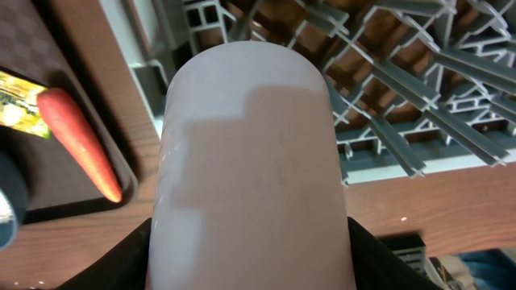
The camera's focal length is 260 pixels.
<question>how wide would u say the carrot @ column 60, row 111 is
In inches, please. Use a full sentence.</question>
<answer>To grasp the carrot @ column 60, row 111, the gripper must open about 1 in.</answer>
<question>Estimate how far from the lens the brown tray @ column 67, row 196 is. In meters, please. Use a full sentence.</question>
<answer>From where the picture was taken, the brown tray @ column 67, row 196 is about 0.32 m away.</answer>
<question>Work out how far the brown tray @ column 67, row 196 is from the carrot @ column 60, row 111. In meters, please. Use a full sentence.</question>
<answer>The vector from the brown tray @ column 67, row 196 to the carrot @ column 60, row 111 has a length of 0.14 m.</answer>
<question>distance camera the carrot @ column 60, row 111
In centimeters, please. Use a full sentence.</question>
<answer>The estimated depth of the carrot @ column 60, row 111 from the camera is 23 cm.</answer>
